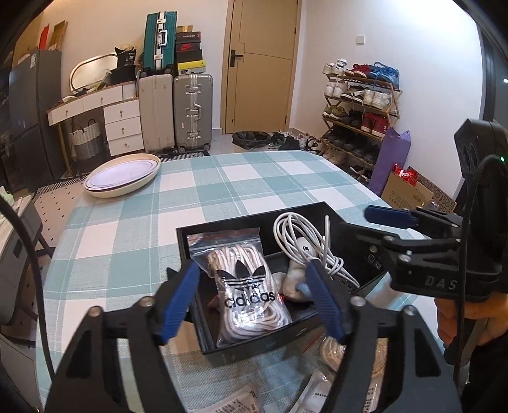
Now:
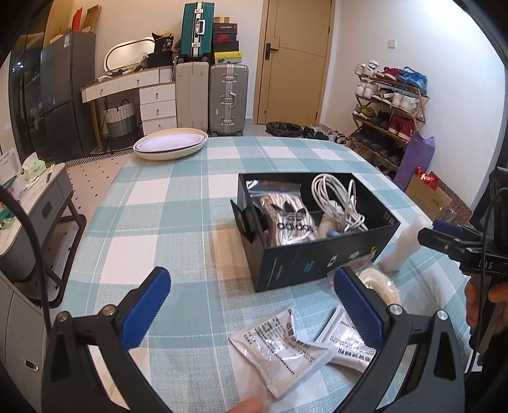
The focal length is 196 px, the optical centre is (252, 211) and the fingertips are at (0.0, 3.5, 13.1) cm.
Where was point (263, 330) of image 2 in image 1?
[225, 412]
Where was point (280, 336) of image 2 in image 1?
out of view
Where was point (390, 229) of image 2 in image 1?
[376, 280]
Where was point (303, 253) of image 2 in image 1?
[258, 342]
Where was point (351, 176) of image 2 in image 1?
[324, 205]
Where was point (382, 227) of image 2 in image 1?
[366, 284]
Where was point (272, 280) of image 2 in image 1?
[229, 360]
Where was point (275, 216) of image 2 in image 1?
[223, 287]
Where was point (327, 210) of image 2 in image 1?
[295, 257]
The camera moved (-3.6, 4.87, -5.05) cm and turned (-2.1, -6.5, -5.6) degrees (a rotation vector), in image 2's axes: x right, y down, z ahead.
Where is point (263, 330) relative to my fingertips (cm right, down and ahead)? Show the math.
Same point in image 1: (225, 412)
Lens distortion: too large to triangulate
Depth by eye: about 15.5 cm
Right of the camera: about 0.9 cm
Down from the camera: about 11.0 cm
Offset = (right, down, depth) - fingertips = (0.9, 11.0, 15.5) - (0.0, 3.5, 13.1) = (0.9, 7.5, 2.4) cm
Between the fingers? no
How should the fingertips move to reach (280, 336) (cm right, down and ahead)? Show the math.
Same point in image 1: out of view, so can't triangulate
Depth by eye: about 15.1 cm
Right of the camera: about 2.6 cm
Down from the camera: about 11.5 cm
Offset = (right, down, depth) - fingertips = (2.6, 11.5, 15.1) - (0.0, 3.5, 13.1) = (2.6, 8.0, 2.0) cm
Between the fingers? no
